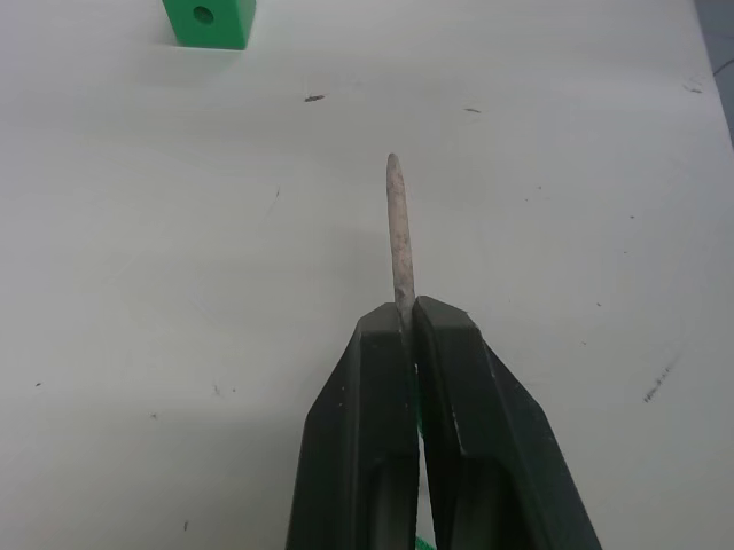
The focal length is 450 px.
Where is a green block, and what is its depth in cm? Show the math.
Location: (204, 23)
Edge pixels: (171, 24), (250, 24)
Size in pixels = 250 - 171 = 79 px
Physical size ≈ 3.0 cm
Depth = focal length × physical size / size in pixels = 450 × 3.0 / 79 = 17.1 cm
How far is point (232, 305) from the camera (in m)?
0.14
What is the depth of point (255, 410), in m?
0.12
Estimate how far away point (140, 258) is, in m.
0.14
